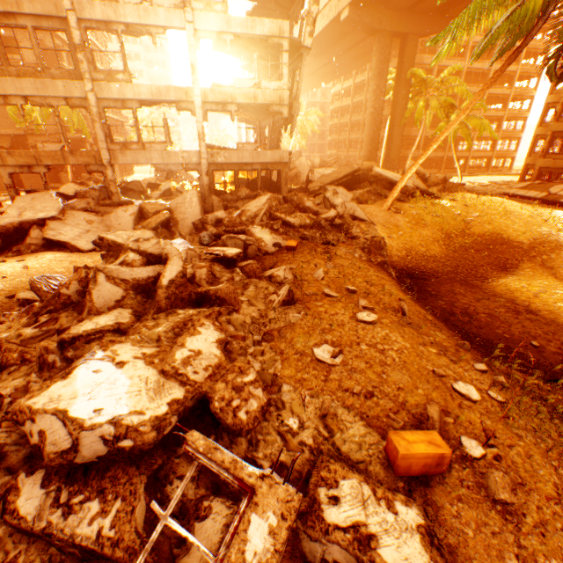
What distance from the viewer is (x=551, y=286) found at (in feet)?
44.9

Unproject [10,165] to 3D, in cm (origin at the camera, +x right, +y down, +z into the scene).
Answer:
(-1358, -581, 1413)

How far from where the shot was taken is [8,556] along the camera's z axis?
10.4ft

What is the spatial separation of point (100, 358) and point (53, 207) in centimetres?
1314

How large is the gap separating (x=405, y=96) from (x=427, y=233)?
22.3 m

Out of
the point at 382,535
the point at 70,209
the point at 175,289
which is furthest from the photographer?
the point at 70,209

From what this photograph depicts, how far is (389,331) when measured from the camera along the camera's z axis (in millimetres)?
6418

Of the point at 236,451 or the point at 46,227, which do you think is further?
the point at 46,227

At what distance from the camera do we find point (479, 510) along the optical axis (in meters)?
3.49

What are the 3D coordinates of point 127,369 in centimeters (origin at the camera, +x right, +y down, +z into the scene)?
(-236, 135, 430)

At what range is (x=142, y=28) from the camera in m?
13.3

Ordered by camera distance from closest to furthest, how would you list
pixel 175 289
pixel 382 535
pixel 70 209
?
1. pixel 382 535
2. pixel 175 289
3. pixel 70 209

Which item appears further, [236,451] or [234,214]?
[234,214]

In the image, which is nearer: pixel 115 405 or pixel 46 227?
pixel 115 405

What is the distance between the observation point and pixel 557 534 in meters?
3.29

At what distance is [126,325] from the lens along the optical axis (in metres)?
5.45

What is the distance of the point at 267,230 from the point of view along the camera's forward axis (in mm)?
11047

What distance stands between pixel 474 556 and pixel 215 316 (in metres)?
5.12

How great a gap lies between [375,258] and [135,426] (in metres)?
10.3

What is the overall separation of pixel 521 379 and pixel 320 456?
5122 mm

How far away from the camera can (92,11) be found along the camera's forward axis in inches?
495

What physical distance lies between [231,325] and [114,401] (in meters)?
2.70

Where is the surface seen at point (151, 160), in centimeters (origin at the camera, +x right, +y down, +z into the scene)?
(-714, -665, 1548)
